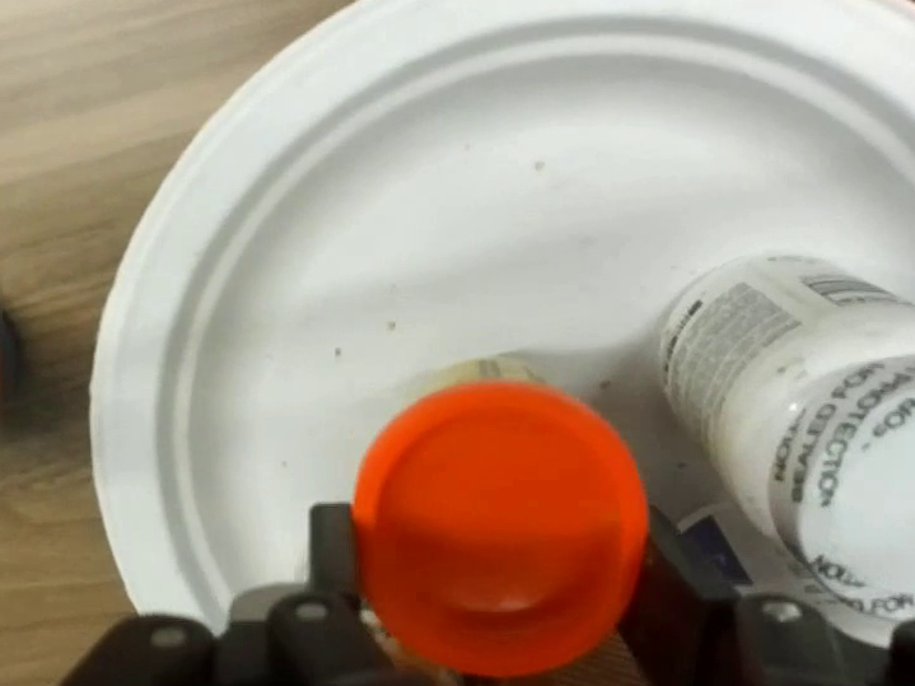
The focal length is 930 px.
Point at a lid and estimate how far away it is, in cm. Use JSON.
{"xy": [498, 494], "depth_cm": 15.3}
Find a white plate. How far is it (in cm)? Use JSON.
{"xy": [537, 138], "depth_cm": 20.2}
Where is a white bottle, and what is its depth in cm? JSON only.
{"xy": [905, 465], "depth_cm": 13.4}
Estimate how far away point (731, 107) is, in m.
0.191
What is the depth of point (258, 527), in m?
0.239
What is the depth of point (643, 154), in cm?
20.2
